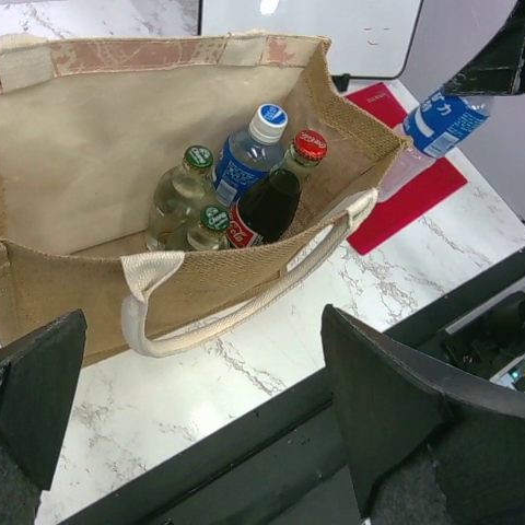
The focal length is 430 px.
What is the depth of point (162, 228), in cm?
45.6
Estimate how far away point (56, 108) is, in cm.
33.6
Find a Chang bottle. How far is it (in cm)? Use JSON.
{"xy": [182, 188], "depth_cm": 41.2}
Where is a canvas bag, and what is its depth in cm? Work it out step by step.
Position in the image: (50, 137)
Edge pixels: (116, 38), (236, 322)
Size in the image = √((236 − 116)² + (322 − 38)²) = 308 px
Real size ≈ 24.5 cm
Distance from the camera = focal length × real size / size in the image = 430 × 24.5 / 308 = 34.2 cm
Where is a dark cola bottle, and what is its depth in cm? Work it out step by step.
Position in the image: (261, 213)
Edge pixels: (262, 178), (296, 208)
Size in the image = √((296 − 262)² + (208 − 178)²) = 45 px
Real size ≈ 3.9 cm
Distance from the camera = focal length × real size / size in the image = 430 × 3.9 / 45 = 37.3 cm
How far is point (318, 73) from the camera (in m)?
0.37
